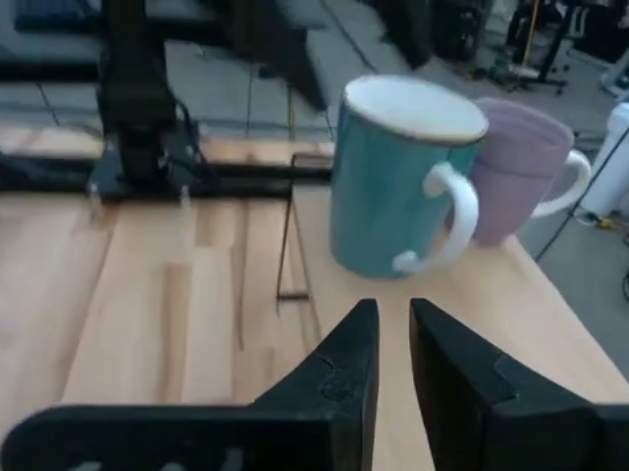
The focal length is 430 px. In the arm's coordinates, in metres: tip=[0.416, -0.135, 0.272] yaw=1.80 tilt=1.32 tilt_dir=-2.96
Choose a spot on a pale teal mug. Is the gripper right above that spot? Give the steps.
Pale teal mug: pixel (399, 172)
Where the gripper would land: below the picture
Offset right in the picture ≈ 0.019 m
Offset up in the picture ≈ 0.151 m
Picture right, in the arm's axes = (cos(yaw), sin(yaw)) = (cos(1.80), sin(1.80)) = (-0.227, 0.974)
Picture up, in the arm's axes = (-sin(yaw), cos(yaw)) = (-0.974, -0.227)
Move = offset right × picture right + offset up × picture up = 0.019 × (-0.227, 0.974) + 0.151 × (-0.974, -0.227) = (-0.151, -0.016) m
Goal = tip + move = (0.416, -0.135) + (-0.151, -0.016) = (0.265, -0.151) m
Distance to move = √((-0.151)² + (-0.016)²) = 0.152 m
Lined up (within 0.02 m)? 0.152 ≥ 0.02, so no
